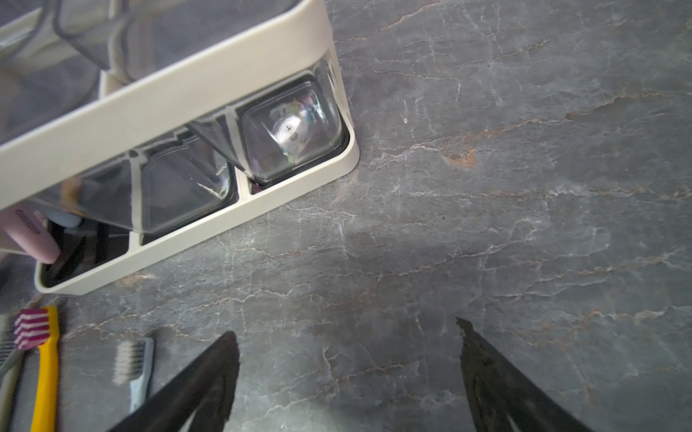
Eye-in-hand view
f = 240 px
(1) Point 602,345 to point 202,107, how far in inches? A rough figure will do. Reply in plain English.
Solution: The distance separating point 602,345 and point 202,107 is roughly 8 in.
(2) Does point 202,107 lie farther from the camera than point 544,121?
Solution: no
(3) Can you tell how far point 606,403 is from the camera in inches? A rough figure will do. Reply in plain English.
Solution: From the viewpoint of this photo, point 606,403 is 4 in away.
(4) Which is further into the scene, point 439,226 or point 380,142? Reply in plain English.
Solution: Between point 439,226 and point 380,142, the more distant from the lens is point 380,142.
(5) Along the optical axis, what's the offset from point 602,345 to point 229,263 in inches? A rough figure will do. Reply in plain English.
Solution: In this image, point 229,263 is behind point 602,345 by roughly 2 in.
